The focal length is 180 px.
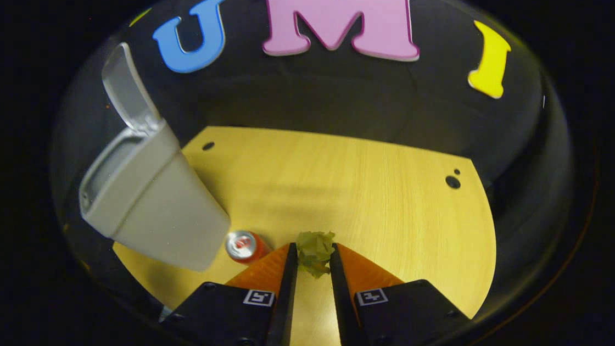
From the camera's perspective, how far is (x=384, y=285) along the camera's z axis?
0.07 meters

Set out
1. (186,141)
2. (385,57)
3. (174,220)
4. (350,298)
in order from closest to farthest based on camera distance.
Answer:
(350,298) < (174,220) < (385,57) < (186,141)

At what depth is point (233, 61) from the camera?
349mm

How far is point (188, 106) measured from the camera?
513mm

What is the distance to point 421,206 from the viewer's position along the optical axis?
14.32 inches

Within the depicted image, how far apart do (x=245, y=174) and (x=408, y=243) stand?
0.46m

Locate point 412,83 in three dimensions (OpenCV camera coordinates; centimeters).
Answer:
(25.9, -24.9, 31.7)

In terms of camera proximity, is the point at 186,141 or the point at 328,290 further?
the point at 186,141

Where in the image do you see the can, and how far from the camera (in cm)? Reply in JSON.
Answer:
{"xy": [242, 245], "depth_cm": 21.7}

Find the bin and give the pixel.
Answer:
[155,206]

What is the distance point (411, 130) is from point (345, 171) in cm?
25.9

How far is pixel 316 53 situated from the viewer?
1.025 feet

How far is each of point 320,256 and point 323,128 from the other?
49.2cm

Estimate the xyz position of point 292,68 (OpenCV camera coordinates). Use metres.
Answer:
(-0.036, -0.294, 0.361)

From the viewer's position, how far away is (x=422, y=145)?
49.3cm

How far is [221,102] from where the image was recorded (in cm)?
50.7

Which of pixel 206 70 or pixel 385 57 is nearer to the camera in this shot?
pixel 385 57

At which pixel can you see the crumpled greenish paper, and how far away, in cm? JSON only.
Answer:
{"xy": [315, 250], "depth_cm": 12.7}

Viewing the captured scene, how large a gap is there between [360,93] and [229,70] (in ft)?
1.21

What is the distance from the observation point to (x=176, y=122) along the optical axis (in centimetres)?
53.5

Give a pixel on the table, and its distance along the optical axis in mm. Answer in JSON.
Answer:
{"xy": [369, 190], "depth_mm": 413}
